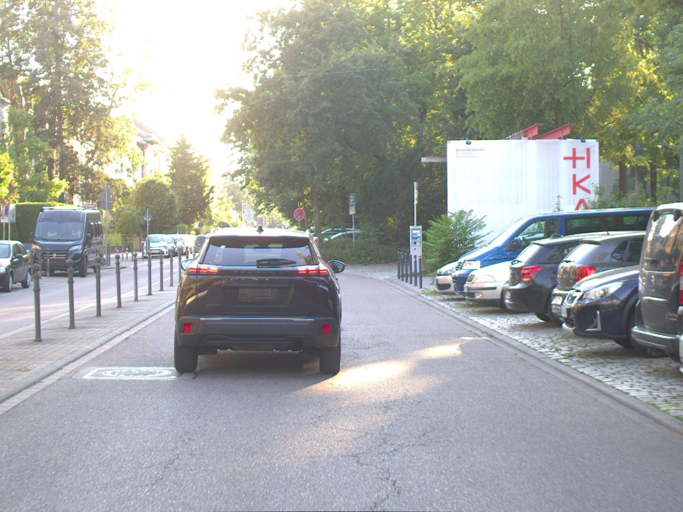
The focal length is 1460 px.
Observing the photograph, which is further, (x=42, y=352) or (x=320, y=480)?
(x=42, y=352)

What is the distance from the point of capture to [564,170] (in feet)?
128

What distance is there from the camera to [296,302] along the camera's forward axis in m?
14.4

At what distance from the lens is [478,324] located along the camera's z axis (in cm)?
2539

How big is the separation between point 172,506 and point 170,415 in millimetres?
3915

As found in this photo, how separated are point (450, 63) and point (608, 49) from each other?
25782 millimetres

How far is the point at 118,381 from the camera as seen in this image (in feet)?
48.5

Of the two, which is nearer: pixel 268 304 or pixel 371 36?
pixel 268 304

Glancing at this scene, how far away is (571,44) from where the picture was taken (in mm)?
47658

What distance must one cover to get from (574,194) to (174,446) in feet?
97.3

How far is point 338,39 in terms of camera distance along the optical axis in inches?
2708

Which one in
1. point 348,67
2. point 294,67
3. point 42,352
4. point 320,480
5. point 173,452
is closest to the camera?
point 320,480

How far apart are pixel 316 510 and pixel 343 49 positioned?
2438 inches

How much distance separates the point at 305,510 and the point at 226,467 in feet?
4.97

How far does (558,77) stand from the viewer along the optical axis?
5036 cm

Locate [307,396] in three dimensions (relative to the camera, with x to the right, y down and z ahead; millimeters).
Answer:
(-336, 1369, 14333)

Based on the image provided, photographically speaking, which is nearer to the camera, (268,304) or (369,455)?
(369,455)

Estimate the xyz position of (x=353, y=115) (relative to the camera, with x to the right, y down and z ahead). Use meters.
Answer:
(0.62, -7.05, 73.81)

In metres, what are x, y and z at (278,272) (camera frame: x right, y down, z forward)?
(-0.63, 0.17, 14.55)

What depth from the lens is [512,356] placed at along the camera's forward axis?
18415 mm

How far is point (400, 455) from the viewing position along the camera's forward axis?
1014 centimetres

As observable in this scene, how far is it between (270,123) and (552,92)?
21.8m

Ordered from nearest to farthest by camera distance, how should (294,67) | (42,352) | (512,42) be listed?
1. (42,352)
2. (512,42)
3. (294,67)
